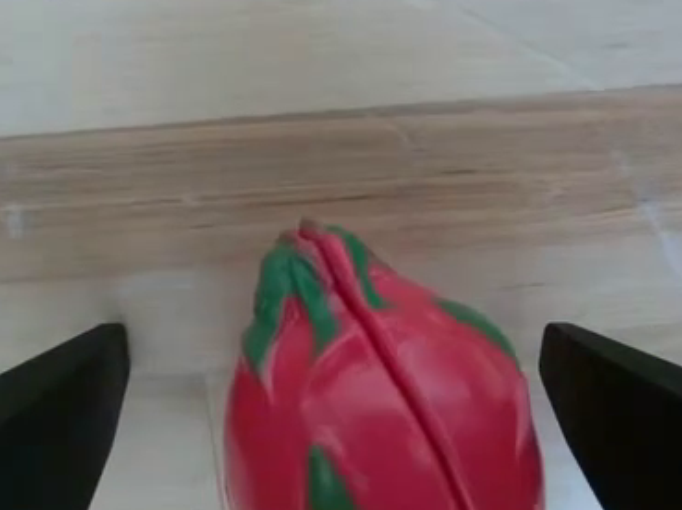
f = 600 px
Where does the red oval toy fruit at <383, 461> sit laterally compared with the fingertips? For the red oval toy fruit at <383, 461>: 2 mm right.
